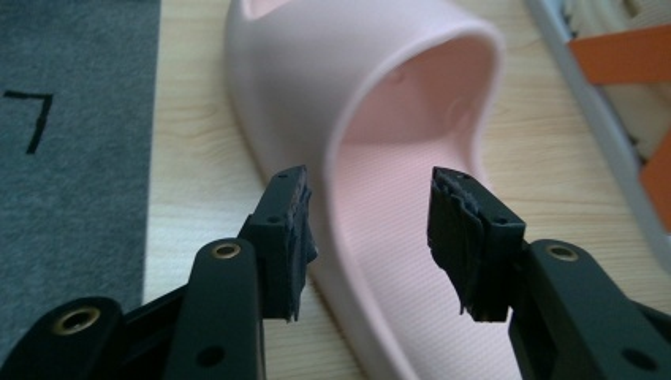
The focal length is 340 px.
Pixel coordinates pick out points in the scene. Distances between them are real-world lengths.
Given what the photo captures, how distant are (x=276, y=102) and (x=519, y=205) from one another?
0.149 metres

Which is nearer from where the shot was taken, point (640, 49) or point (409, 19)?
point (409, 19)

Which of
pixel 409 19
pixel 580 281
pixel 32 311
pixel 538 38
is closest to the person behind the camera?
pixel 580 281

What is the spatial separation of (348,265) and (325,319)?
2.6 cm

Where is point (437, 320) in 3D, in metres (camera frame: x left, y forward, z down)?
(-0.048, 0.162, 0.062)

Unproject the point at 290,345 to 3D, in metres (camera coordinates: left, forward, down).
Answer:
(0.019, 0.144, 0.065)

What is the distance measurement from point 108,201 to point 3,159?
244 millimetres

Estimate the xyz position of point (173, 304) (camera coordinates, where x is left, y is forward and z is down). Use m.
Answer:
(0.032, 0.068, 0.023)

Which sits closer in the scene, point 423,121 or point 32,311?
point 423,121

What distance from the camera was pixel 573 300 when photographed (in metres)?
0.057

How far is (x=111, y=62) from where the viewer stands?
2.983 ft

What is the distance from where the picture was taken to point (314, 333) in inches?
5.83

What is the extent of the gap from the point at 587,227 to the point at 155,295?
23.5 centimetres

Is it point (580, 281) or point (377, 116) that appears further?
point (377, 116)

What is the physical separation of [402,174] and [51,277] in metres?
0.818

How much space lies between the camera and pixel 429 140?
0.198 m

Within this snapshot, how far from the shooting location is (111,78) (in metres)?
0.890

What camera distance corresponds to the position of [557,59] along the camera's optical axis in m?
0.253

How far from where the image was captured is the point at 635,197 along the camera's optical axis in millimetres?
212

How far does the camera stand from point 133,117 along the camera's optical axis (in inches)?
33.91

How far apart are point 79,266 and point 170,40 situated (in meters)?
0.728

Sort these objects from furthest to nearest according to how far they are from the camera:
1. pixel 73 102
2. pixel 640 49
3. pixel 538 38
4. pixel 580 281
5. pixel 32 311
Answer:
pixel 73 102 → pixel 32 311 → pixel 538 38 → pixel 640 49 → pixel 580 281

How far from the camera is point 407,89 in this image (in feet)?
0.617
